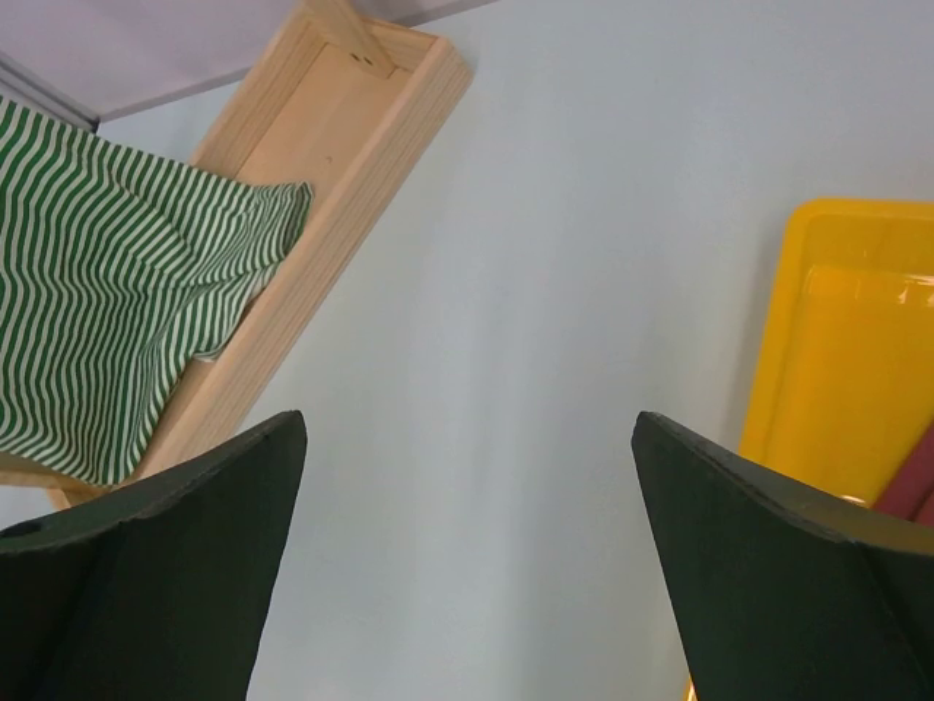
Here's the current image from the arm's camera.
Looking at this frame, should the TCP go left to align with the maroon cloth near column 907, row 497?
no

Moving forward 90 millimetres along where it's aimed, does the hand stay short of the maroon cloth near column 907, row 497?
no

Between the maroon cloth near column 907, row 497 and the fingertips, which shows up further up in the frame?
the fingertips

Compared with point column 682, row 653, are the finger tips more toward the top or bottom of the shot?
top

